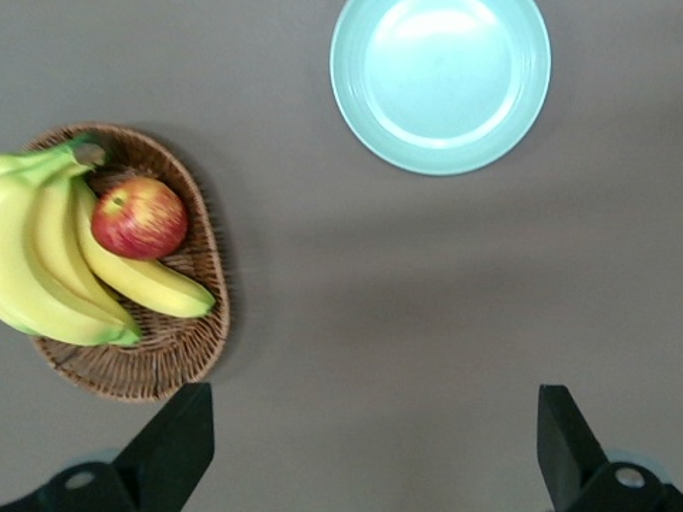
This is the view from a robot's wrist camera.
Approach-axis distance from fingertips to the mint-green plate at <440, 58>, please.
0.358 m from the fingertips.

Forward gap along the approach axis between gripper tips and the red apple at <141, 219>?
0.307 m ahead.

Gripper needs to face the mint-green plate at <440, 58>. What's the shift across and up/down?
Move 0.036 m to the right and 0.152 m up.

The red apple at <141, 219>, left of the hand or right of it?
For the red apple at <141, 219>, it's left.

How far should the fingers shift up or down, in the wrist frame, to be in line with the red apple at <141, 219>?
It's 0.010 m up.

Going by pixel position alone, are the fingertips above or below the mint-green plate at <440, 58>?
In the 2D image, the fingertips are below the mint-green plate at <440, 58>.

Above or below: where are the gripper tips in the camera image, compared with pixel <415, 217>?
In the camera image, the gripper tips are below pixel <415, 217>.

